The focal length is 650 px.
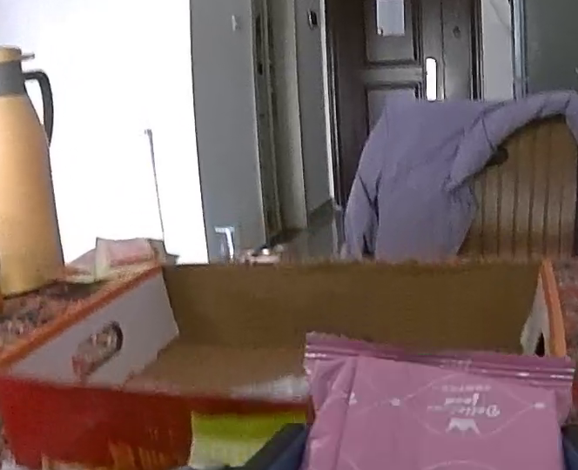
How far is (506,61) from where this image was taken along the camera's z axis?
4.472 m

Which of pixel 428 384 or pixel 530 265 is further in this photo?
pixel 530 265

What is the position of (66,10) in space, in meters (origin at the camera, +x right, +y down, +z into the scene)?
(-1.162, -1.120, 3.012)

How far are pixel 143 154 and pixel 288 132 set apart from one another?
54.54 inches

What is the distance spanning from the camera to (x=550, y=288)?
0.396m

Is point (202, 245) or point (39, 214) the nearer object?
point (39, 214)

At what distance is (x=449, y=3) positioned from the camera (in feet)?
14.880

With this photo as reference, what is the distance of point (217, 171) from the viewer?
10.493 ft

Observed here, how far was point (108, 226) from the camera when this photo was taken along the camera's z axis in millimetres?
3190

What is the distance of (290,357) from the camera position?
0.511m

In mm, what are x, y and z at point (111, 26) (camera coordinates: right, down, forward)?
(-890, -1000, 2961)

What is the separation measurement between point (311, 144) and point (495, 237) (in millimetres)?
3495

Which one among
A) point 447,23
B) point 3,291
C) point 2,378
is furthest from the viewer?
point 447,23

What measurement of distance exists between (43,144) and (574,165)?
3.104ft

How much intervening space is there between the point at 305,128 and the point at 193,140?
67.27 inches

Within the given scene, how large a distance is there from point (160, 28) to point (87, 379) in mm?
2706

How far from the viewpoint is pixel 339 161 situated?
502.9 centimetres

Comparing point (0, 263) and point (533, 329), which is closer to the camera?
point (533, 329)

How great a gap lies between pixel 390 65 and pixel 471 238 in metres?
3.757

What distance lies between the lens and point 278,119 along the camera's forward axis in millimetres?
4179

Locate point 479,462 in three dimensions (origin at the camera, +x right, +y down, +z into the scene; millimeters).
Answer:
(35, 43, 112)

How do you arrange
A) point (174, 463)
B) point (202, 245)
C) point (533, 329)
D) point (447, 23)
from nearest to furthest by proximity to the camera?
point (174, 463), point (533, 329), point (202, 245), point (447, 23)

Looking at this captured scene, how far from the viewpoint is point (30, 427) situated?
354 millimetres
